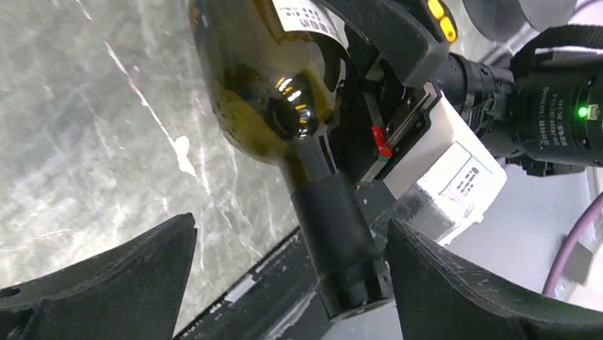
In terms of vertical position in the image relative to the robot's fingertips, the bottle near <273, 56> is further up.
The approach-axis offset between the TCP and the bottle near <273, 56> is 2.7 in.
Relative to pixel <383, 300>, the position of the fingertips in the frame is higher.
